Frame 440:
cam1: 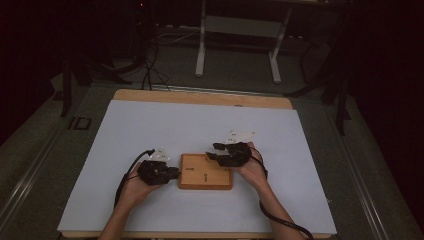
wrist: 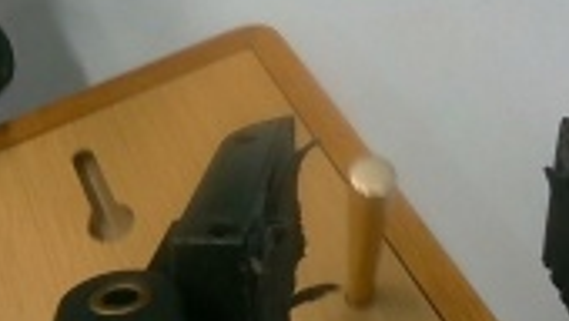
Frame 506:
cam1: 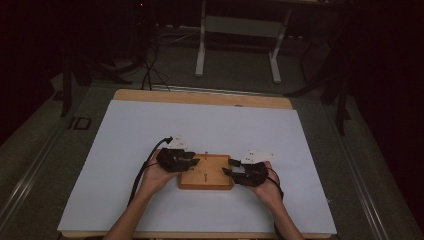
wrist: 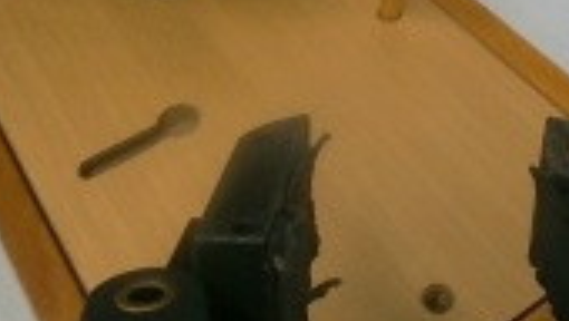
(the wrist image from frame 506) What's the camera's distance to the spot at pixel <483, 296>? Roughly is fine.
13 cm
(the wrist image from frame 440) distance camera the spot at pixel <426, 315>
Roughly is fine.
14 cm
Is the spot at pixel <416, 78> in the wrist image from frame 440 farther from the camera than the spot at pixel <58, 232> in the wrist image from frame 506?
yes
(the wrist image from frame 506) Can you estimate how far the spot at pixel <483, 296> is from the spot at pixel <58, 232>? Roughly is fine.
8 cm
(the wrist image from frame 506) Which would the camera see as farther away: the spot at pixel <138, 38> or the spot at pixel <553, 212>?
the spot at pixel <138, 38>
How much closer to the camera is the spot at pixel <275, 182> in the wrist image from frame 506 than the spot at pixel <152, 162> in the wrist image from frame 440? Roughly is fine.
10 cm
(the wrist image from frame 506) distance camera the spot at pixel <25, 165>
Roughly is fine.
16 cm
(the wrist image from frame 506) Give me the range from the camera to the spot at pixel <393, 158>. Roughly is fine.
15 cm
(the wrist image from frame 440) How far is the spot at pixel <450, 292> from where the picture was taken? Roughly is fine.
15 cm
